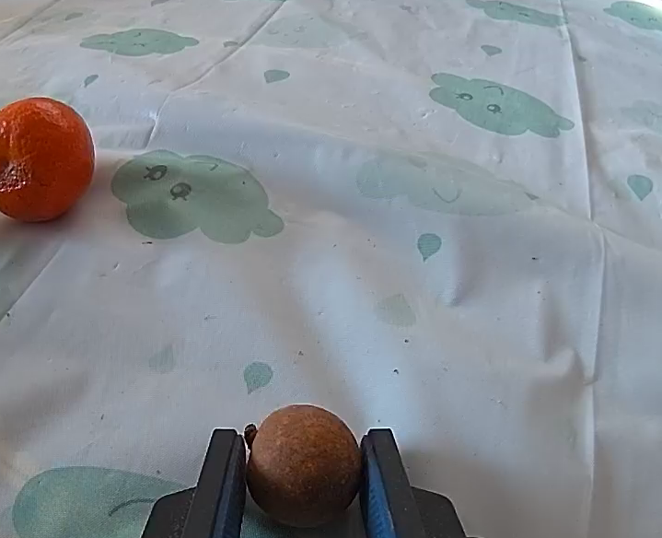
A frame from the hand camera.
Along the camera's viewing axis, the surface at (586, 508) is 12 centimetres out.
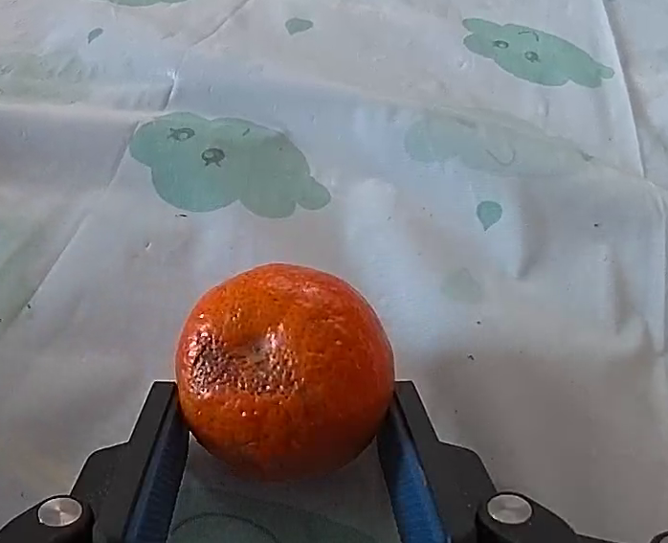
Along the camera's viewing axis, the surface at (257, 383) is 10 centimetres out.
